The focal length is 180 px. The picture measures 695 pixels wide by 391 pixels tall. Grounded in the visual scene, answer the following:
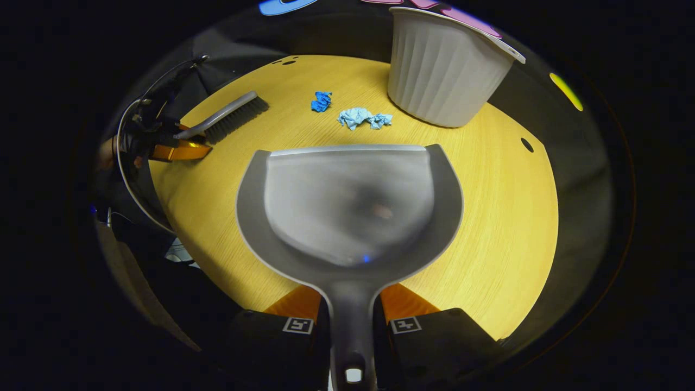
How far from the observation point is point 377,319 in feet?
0.249

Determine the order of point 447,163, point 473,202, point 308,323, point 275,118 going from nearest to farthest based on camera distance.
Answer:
point 308,323 < point 447,163 < point 473,202 < point 275,118

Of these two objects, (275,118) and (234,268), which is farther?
(275,118)

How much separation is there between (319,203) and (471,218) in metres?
0.199

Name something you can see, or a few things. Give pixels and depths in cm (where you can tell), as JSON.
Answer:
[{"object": "grey dustpan", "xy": [349, 206], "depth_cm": 16.8}, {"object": "dark blue wad", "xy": [321, 101], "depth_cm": 25.7}, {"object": "light blue wad", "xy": [362, 117], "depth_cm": 23.8}, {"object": "white ribbed bin", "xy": [445, 65]}, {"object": "broom", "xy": [226, 117], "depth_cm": 23.1}, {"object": "desktop", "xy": [504, 217]}]

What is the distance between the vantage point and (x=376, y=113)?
10.73 inches

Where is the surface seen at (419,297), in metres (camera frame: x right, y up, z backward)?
(0.048, -0.075, -0.093)

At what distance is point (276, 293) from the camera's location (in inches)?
6.45

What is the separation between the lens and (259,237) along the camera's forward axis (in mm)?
129

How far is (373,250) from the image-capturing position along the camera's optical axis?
0.494 feet

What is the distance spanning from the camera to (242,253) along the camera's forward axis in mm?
182

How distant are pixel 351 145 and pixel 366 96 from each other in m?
0.217

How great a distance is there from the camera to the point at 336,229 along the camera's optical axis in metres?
0.160

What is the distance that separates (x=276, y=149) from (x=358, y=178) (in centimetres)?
15.3

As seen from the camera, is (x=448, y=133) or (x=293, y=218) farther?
(x=448, y=133)

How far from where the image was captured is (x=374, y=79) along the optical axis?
338 millimetres

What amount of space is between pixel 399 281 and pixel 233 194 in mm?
244

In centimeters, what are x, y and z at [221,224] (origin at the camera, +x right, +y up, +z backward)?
(-18.0, -3.9, -19.6)
